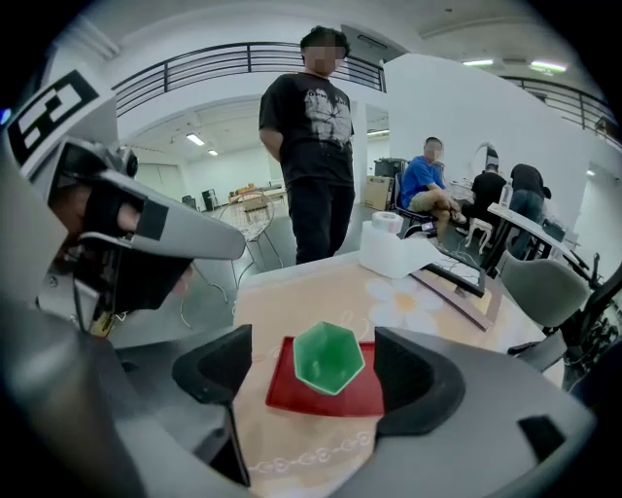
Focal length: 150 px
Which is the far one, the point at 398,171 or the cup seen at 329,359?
the point at 398,171
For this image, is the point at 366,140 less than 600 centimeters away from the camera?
yes
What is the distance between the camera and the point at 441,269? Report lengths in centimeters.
about 26.3 centimeters
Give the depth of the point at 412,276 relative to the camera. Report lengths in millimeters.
about 314 millimeters
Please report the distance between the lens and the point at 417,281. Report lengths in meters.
about 0.300 meters
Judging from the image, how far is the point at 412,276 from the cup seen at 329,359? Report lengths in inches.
about 11.1 inches
